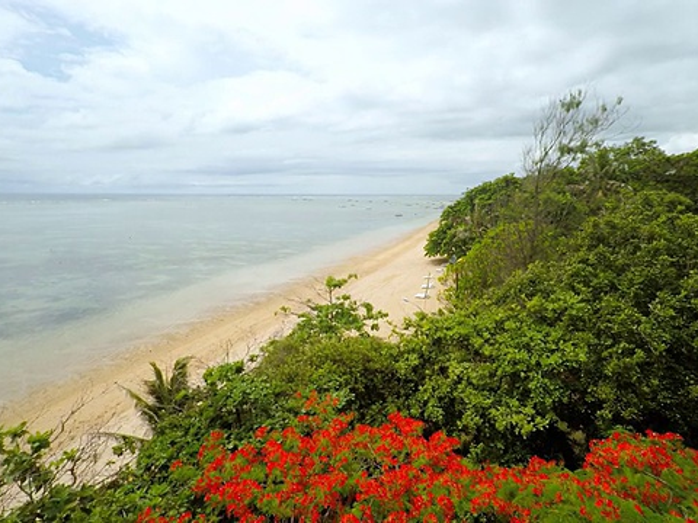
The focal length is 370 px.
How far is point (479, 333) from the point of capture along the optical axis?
6.14 m

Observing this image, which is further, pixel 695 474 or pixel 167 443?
pixel 167 443

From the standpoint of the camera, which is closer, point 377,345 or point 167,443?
point 167,443

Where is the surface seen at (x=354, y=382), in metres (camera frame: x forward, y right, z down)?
(6.20, 0.11, 2.01)

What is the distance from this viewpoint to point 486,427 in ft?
16.0

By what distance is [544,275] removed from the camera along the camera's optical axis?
7064 millimetres

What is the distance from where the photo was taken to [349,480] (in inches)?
151

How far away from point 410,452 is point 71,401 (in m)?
11.6

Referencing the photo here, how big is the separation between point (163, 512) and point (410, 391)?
3582 millimetres

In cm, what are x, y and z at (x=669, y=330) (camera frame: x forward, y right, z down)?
(465, 429, 93)

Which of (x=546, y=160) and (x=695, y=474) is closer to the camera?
(x=695, y=474)

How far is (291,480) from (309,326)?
4.48 metres

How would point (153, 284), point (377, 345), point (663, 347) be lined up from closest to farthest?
point (663, 347) → point (377, 345) → point (153, 284)

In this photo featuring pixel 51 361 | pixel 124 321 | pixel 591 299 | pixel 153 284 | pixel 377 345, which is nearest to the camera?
pixel 591 299

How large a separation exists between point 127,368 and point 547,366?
44.7ft

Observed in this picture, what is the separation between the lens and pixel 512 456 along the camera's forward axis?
4.75 meters

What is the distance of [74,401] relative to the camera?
38.2 feet

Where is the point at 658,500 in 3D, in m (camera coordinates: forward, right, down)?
(2.84, 2.52, 1.95)

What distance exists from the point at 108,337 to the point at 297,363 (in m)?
13.2

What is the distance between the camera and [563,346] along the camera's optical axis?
5.09 metres

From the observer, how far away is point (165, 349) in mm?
14955

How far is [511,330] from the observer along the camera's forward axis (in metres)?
5.86

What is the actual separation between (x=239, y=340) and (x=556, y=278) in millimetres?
12125
